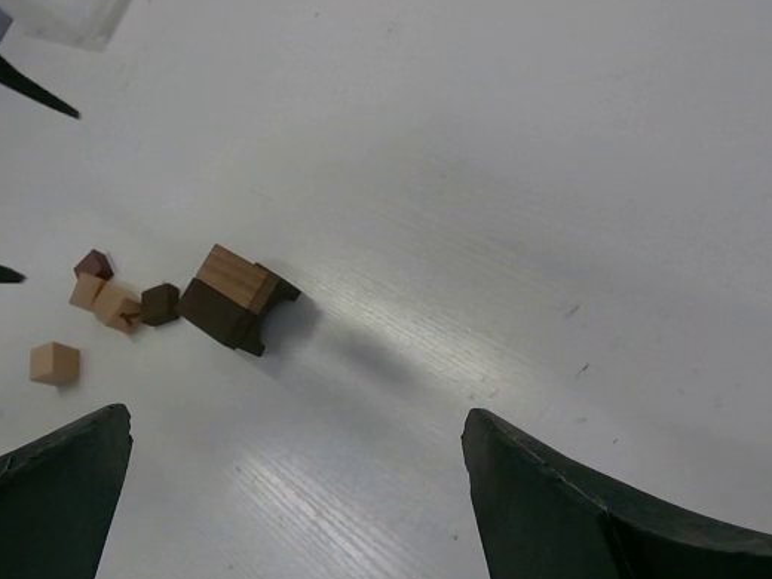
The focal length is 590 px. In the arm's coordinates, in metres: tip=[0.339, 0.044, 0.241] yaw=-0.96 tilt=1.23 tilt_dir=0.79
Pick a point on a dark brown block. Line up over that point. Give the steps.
Dark brown block: pixel (161, 299)
Where the gripper would land: (488, 483)
Offset right in the image ≈ -0.252 m
Offset up in the image ≈ 0.157 m
Image right, in the arm's axes = (cos(yaw), sin(yaw)) = (cos(-0.96), sin(-0.96)) = (0.574, -0.819)
Image up, in the arm's axes = (-sin(yaw), cos(yaw)) = (0.819, 0.574)
Move = offset right × image right + offset up × image up = -0.252 × (0.574, -0.819) + 0.157 × (0.819, 0.574) = (-0.016, 0.297) m
Goal = tip + move = (0.339, 0.044) + (-0.016, 0.297) = (0.323, 0.341) m
Distance to move = √((-0.016)² + 0.297²) = 0.297 m
Lined up already (within 0.02 m)? 0.297 ≥ 0.02, so no
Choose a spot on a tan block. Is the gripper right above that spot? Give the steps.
Tan block: pixel (55, 364)
Where the gripper would land: (488, 483)
Offset right in the image ≈ -0.359 m
Offset up in the image ≈ 0.112 m
Image right, in the arm's axes = (cos(yaw), sin(yaw)) = (cos(-0.96), sin(-0.96)) = (0.574, -0.819)
Image up, in the arm's axes = (-sin(yaw), cos(yaw)) = (0.819, 0.574)
Move = offset right × image right + offset up × image up = -0.359 × (0.574, -0.819) + 0.112 × (0.819, 0.574) = (-0.114, 0.358) m
Goal = tip + move = (0.339, 0.044) + (-0.114, 0.358) = (0.225, 0.402) m
Distance to move = √((-0.114)² + 0.358²) = 0.376 m
Lined up (within 0.02 m)? 0.376 ≥ 0.02, so no
